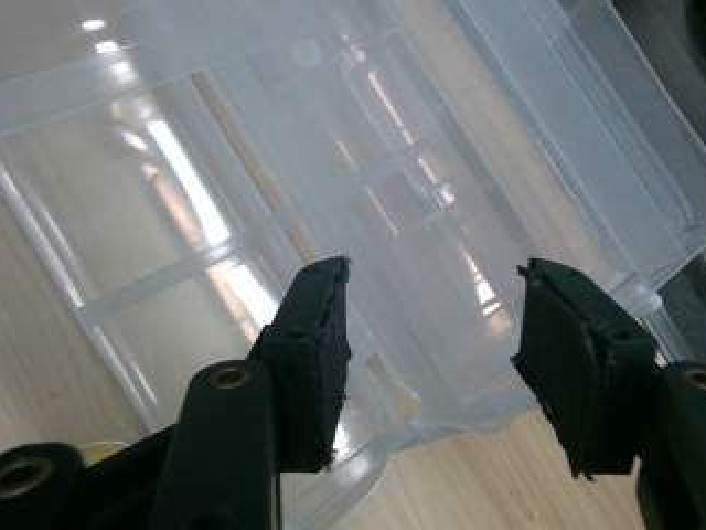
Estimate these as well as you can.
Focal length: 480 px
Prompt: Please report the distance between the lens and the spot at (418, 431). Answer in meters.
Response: 0.325

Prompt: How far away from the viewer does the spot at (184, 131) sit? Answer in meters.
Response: 0.337

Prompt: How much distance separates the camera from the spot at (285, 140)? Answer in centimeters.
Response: 35.3

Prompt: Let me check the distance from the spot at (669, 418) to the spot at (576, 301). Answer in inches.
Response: 1.0

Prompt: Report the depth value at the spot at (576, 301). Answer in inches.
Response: 3.1

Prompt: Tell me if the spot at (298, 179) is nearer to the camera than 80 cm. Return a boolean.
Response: true

